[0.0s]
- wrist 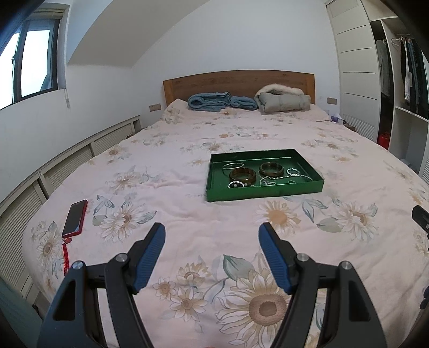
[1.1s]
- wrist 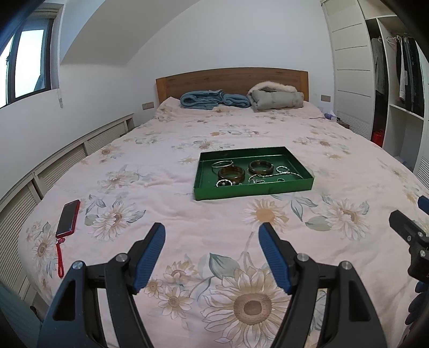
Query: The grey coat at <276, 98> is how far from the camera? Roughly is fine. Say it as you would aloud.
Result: Fifty inches.
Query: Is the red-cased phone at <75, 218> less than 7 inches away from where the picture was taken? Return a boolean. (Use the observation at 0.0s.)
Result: False
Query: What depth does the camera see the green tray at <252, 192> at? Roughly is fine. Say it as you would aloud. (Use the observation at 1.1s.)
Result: Fifteen inches.
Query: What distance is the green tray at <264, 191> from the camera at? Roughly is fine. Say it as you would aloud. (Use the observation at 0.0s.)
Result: Fourteen inches.
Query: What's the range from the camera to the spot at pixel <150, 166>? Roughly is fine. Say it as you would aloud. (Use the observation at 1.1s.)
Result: Twenty-three inches.
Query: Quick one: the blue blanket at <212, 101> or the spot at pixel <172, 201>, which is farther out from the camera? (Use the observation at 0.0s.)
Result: The blue blanket at <212, 101>.
